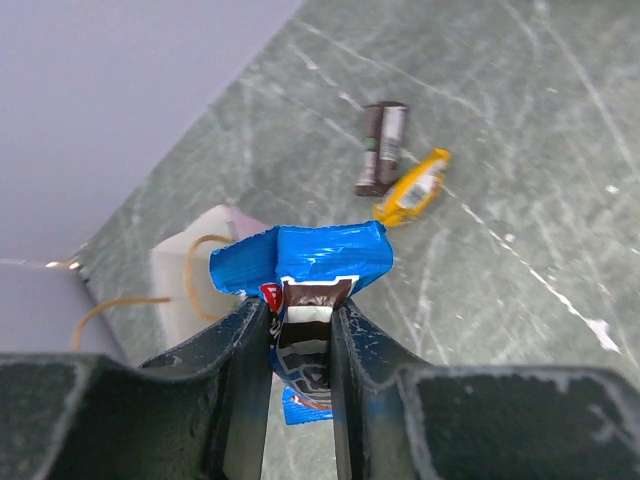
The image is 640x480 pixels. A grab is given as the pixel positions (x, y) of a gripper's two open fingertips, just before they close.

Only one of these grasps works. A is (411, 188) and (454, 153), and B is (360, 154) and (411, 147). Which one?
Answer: B

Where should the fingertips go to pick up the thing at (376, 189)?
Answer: [[361, 163], [407, 161]]

